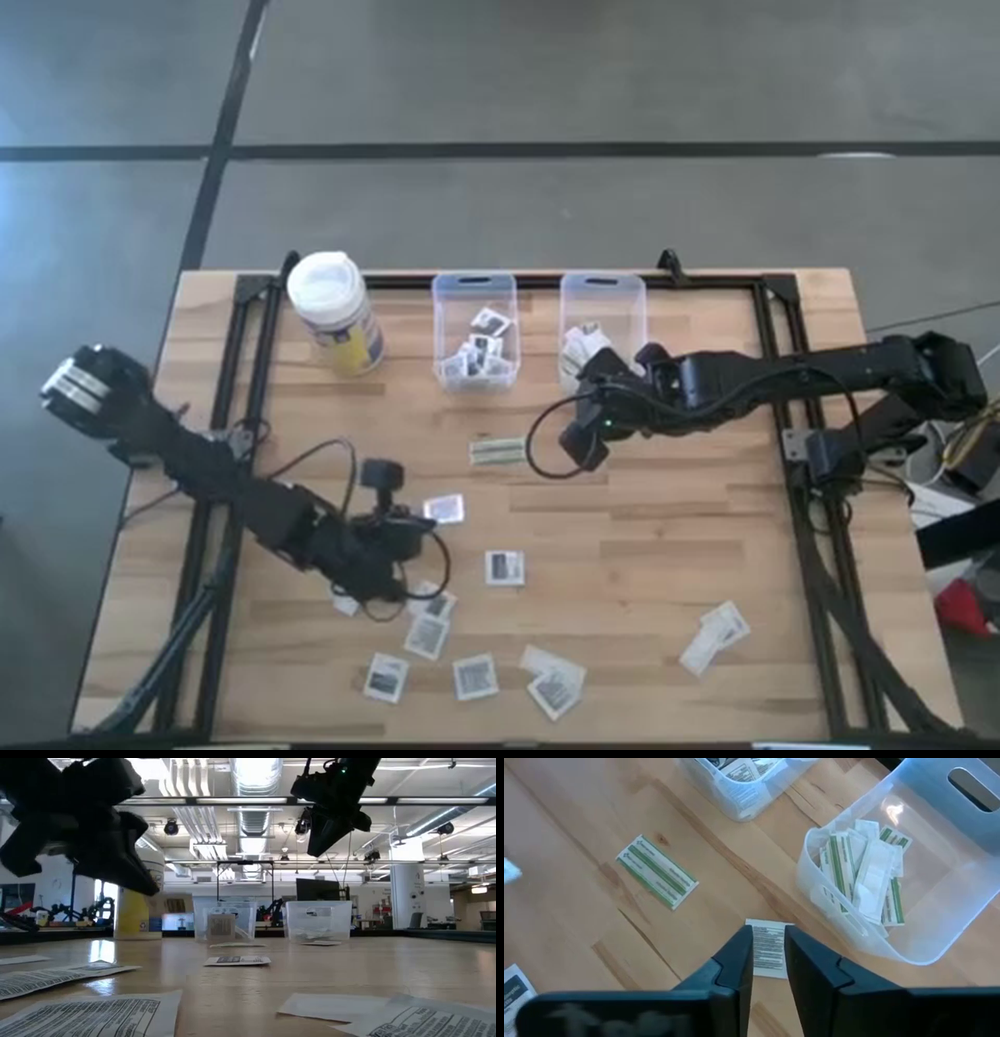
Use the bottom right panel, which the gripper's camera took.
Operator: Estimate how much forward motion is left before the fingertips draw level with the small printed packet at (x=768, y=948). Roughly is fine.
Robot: About 5in along the axis.
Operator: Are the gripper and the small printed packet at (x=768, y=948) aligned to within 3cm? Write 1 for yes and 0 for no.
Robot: 0
